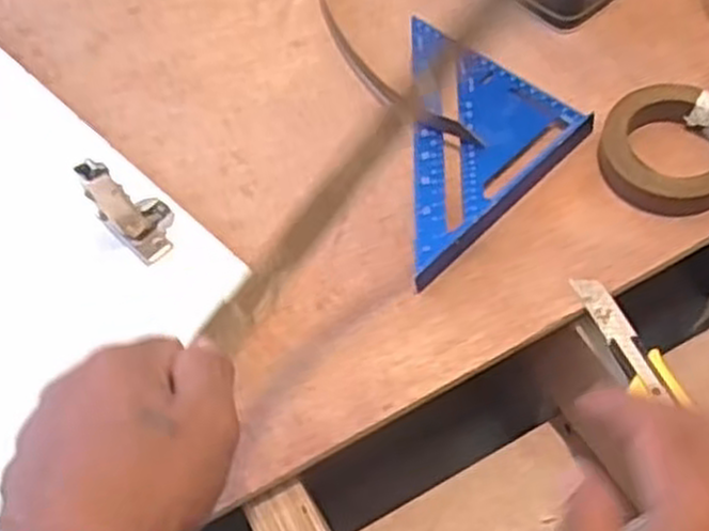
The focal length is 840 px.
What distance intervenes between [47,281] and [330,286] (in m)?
0.192

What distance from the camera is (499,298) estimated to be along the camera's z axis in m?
0.549

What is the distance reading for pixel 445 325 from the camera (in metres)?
0.544

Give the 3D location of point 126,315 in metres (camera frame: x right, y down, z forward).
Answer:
(-0.148, 0.033, 0.565)

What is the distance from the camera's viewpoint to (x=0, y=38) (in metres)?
0.731

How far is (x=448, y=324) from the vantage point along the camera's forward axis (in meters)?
0.545

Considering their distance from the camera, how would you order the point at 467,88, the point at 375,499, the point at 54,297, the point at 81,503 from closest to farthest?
1. the point at 81,503
2. the point at 54,297
3. the point at 467,88
4. the point at 375,499

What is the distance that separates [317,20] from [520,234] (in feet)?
0.861

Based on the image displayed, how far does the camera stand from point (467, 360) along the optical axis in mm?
533

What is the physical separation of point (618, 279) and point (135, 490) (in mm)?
350

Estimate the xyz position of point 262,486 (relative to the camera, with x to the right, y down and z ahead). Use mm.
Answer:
(-55, 133, 507)

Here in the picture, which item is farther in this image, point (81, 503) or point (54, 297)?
point (54, 297)

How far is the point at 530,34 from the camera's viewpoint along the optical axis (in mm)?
660

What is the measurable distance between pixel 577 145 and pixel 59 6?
45.1cm

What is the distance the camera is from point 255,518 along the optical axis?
516 millimetres

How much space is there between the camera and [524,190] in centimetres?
58.7

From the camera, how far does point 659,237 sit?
0.559m

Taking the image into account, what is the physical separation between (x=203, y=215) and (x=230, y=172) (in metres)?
0.042

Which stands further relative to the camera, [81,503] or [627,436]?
[627,436]

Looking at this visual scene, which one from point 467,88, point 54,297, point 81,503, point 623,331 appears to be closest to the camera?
point 81,503

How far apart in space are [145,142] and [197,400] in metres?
0.349

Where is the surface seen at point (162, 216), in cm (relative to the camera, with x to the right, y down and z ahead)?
(-13.0, -3.3, 59.0)

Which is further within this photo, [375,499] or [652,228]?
[375,499]
